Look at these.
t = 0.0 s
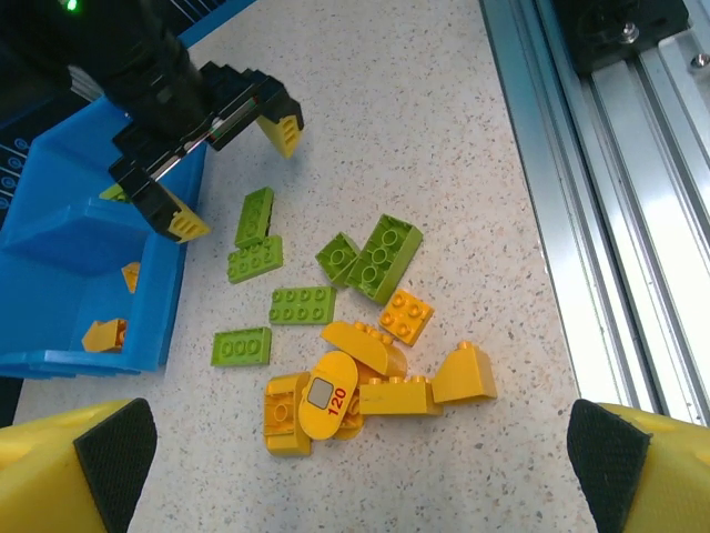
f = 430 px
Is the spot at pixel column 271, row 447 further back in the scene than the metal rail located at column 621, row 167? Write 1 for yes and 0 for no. 1
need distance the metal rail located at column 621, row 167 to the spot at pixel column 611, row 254 ~60mm
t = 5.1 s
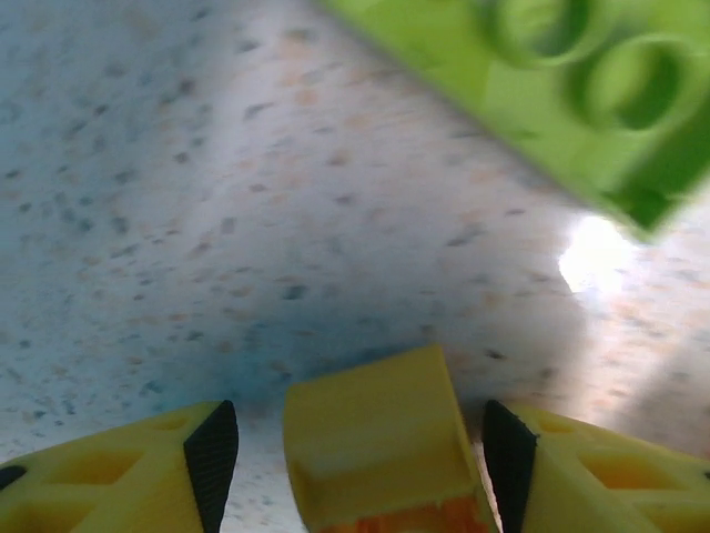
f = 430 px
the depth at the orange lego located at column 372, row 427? ~72mm
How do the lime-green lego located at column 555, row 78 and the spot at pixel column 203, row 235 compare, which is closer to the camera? The lime-green lego located at column 555, row 78
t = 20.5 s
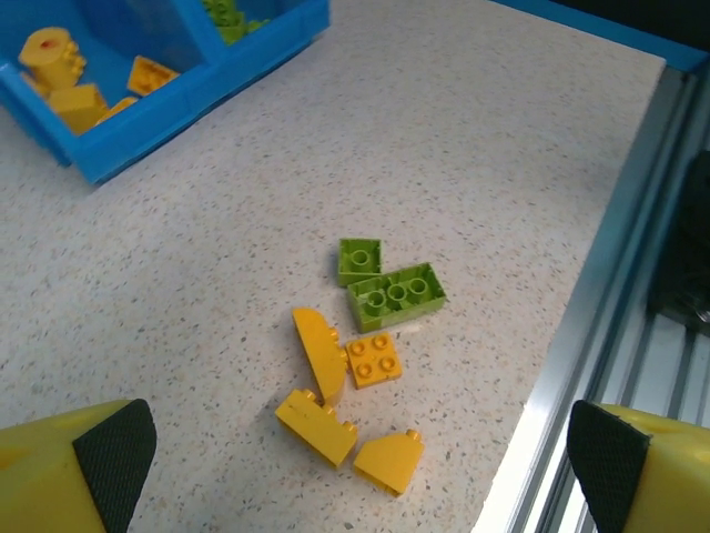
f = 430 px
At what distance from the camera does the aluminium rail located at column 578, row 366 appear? ~306mm
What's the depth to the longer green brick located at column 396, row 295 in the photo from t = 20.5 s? ~315mm
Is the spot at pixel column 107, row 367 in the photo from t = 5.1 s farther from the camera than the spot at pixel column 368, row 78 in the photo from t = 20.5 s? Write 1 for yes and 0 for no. 0
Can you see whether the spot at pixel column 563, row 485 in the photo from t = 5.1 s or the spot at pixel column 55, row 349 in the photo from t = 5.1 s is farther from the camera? The spot at pixel column 55, row 349 in the photo from t = 5.1 s
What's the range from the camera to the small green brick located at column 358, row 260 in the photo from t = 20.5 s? ~328mm
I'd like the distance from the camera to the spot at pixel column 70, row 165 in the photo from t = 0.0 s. ~597mm
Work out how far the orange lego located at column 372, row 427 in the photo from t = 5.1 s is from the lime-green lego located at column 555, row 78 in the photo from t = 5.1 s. ~60mm
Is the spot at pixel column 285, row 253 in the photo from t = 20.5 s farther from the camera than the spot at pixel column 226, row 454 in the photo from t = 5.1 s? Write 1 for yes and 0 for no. 1
